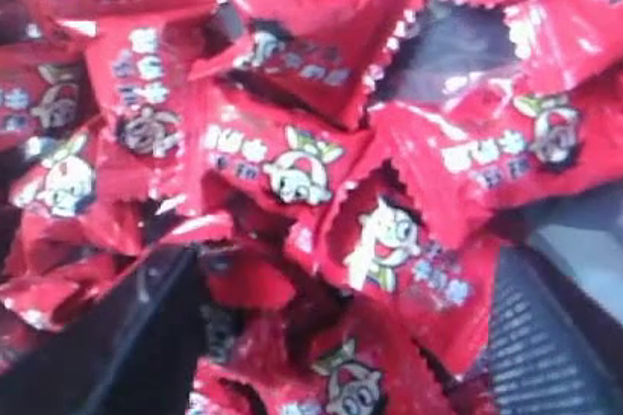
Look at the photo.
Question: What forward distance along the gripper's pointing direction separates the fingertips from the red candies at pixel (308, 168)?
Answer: 16 millimetres

